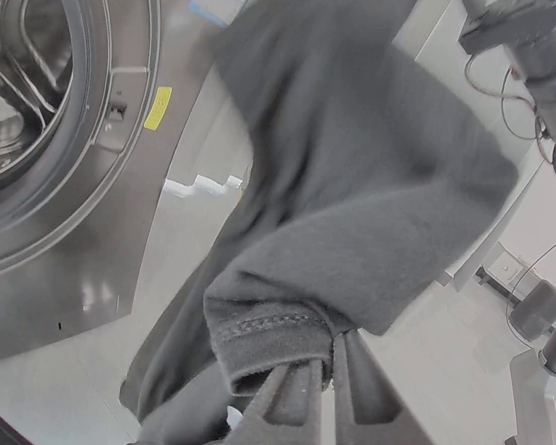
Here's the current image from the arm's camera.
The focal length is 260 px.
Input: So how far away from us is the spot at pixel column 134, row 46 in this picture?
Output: 0.221 meters.
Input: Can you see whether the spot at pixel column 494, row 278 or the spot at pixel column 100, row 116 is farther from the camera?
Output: The spot at pixel column 494, row 278.
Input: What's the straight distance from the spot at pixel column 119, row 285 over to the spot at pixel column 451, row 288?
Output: 1.920 meters.
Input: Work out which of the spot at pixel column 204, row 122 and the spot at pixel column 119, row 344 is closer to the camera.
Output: The spot at pixel column 119, row 344.
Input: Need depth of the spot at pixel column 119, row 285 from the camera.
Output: 0.456 meters.
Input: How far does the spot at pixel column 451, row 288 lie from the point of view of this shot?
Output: 1.592 meters.
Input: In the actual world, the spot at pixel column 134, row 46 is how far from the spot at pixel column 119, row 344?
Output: 0.546 meters.
